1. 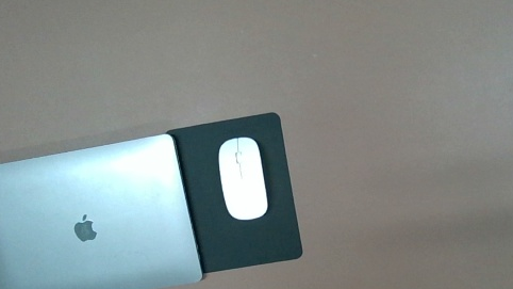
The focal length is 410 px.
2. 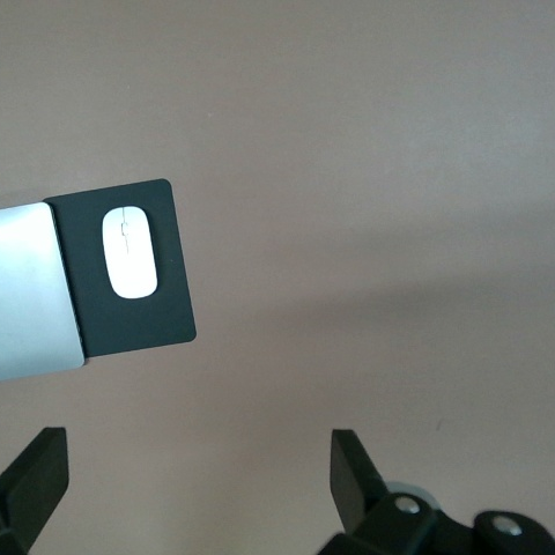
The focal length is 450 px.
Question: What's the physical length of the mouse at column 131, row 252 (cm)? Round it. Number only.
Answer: 11

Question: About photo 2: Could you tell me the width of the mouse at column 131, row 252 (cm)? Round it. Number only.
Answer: 6

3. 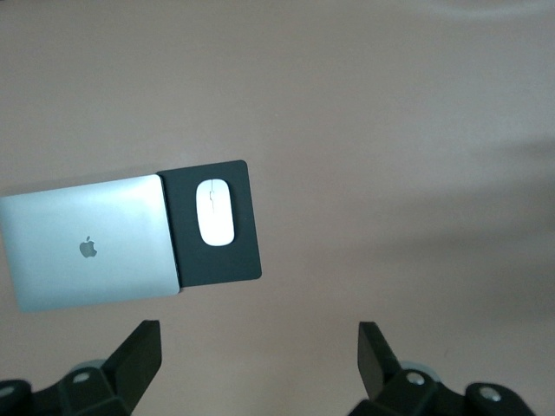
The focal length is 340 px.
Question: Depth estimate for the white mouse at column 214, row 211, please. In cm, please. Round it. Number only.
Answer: 57

